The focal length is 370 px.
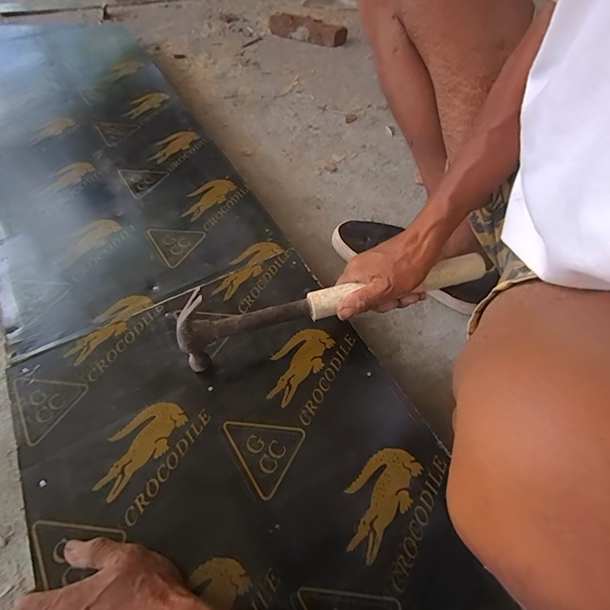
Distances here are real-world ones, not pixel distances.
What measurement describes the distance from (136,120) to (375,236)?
556 millimetres

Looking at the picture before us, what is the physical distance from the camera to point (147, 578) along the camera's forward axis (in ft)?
1.02

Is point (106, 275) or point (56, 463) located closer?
point (56, 463)

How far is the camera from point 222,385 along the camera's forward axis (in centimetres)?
44.4

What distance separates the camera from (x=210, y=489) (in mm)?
384

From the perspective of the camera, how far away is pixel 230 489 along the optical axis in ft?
1.26

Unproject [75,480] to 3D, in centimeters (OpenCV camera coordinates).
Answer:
(-23.6, 18.0, 38.4)

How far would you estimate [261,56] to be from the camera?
1070 millimetres

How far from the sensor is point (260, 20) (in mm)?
1206

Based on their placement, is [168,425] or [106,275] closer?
[168,425]

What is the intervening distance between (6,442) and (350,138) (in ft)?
2.67

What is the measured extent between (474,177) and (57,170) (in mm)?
679

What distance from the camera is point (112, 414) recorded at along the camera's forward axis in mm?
424

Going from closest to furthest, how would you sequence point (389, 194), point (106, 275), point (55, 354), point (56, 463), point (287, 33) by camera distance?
point (56, 463) < point (55, 354) < point (106, 275) < point (389, 194) < point (287, 33)

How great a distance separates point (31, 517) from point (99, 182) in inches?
20.34

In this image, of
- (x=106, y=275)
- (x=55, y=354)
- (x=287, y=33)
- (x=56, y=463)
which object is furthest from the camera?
(x=287, y=33)

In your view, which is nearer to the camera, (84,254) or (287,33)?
(84,254)

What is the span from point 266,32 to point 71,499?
130.5 centimetres

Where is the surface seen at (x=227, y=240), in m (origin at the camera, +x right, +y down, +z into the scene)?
(-0.120, -0.099, 0.576)

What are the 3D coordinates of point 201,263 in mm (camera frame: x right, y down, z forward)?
(-152, -60, 548)

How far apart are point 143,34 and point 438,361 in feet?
4.20

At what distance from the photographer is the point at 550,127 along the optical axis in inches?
9.53

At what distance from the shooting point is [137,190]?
64.2 cm
